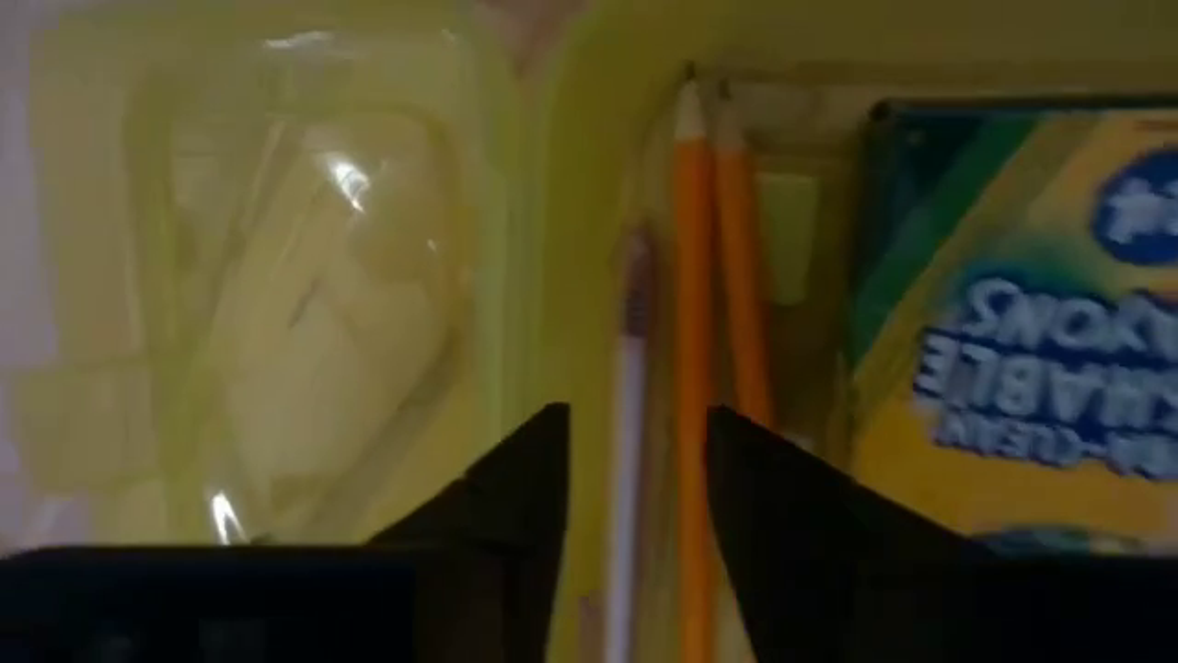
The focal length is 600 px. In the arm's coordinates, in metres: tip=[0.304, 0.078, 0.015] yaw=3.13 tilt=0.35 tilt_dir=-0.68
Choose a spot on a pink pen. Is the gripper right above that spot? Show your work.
Pink pen: pixel (632, 371)
Going straight down, the gripper lands at: (666, 412)
Offset right in the image ≈ -0.007 m
Offset up in the image ≈ 0.009 m
Image right, in the arm's axes = (cos(yaw), sin(yaw)) = (cos(3.13), sin(3.13)) = (-1.000, 0.012)
Image up, in the arm's axes = (-sin(yaw), cos(yaw)) = (-0.012, -1.000)
Move = offset right · image right + offset up · image up = -0.007 · (-1.000, 0.012) + 0.009 · (-0.012, -1.000) = (0.007, -0.009) m
New position = tip + move = (0.304, 0.078) + (0.007, -0.009) = (0.311, 0.069) m
Length of the move = √(0.007² + (-0.009)²) = 0.011 m
Lined up (within 0.02 m)? 0.011 < 0.02, so yes
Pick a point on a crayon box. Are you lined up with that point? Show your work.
Crayon box: pixel (1031, 314)
Going straight down, the gripper lands at: (666, 412)
Offset right in the image ≈ 0.059 m
Offset up in the image ≈ 0.025 m
Image right, in the arm's axes = (cos(yaw), sin(yaw)) = (cos(3.13), sin(3.13)) = (-1.000, 0.012)
Image up, in the arm's axes = (-sin(yaw), cos(yaw)) = (-0.012, -1.000)
Move = offset right · image right + offset up · image up = 0.059 · (-1.000, 0.012) + 0.025 · (-0.012, -1.000) = (-0.059, -0.024) m
New position = tip + move = (0.304, 0.078) + (-0.059, -0.024) = (0.245, 0.054) m
Length of the move = √((-0.059)² + (-0.024)²) = 0.064 m
Lined up (within 0.02 m)? 0.064 ≥ 0.02, so no
